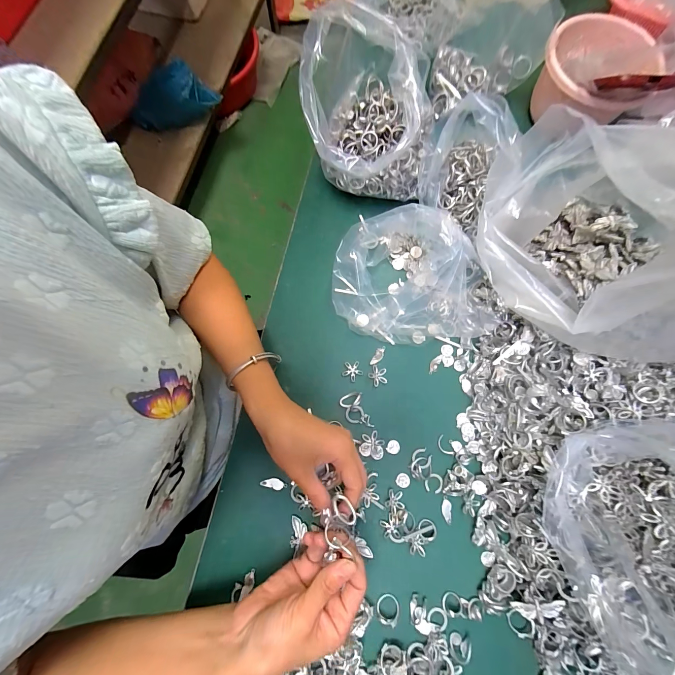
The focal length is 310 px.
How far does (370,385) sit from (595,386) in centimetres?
23.2

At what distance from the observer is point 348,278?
36.7cm

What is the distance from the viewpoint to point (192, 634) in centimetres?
25.5

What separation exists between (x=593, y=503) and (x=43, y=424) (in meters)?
0.43

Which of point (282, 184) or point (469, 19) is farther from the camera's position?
point (282, 184)

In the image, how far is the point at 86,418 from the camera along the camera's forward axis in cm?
18.4

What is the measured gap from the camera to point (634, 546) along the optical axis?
0.878 feet

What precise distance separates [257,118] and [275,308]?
1227 mm

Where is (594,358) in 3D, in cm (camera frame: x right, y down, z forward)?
(27.6, 2.3, 33.6)

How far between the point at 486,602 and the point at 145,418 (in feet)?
1.24

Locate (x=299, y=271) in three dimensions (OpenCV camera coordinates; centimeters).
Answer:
(-5.0, -8.6, 41.0)

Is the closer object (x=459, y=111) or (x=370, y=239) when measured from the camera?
(x=459, y=111)

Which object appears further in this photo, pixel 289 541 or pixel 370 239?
pixel 370 239

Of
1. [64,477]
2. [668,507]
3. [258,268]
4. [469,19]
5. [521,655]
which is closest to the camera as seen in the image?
[64,477]

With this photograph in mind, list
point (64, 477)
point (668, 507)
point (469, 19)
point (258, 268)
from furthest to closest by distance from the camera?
point (258, 268) → point (469, 19) → point (668, 507) → point (64, 477)

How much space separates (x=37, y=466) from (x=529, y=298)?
0.41 meters

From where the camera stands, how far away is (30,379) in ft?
0.54

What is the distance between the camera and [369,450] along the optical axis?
14.32 inches

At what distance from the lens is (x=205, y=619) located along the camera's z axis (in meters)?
0.26

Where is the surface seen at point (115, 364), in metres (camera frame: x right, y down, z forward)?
(-0.139, 0.017, 0.196)

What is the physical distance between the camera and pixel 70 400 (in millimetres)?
179

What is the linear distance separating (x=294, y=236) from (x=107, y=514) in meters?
0.34

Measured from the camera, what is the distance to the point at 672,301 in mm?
234
